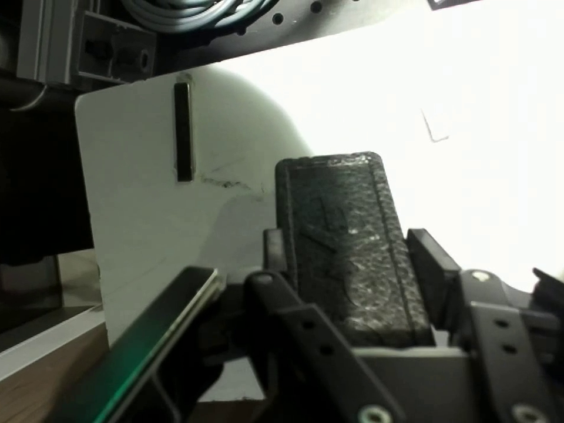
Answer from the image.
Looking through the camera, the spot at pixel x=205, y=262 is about 25.5 cm away.
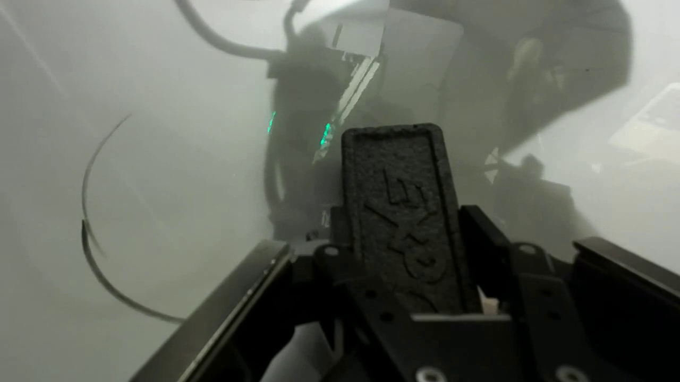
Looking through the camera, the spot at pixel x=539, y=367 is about 7.1 cm away.
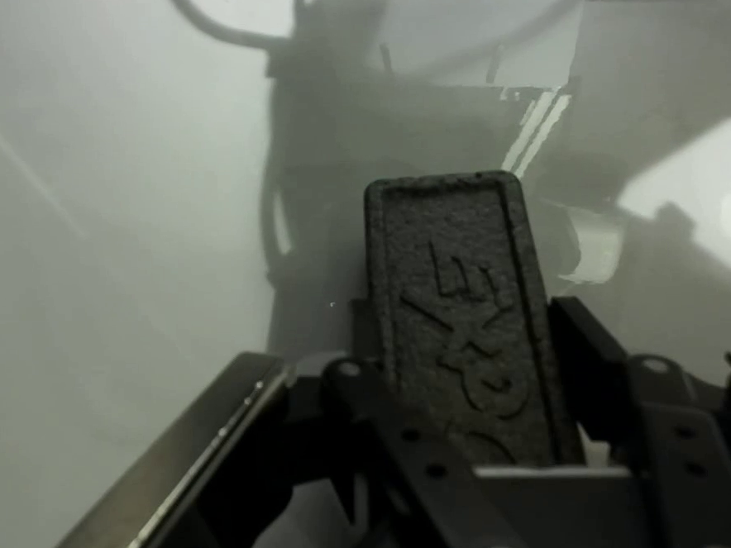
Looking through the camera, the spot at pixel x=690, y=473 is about 8.5 cm away.
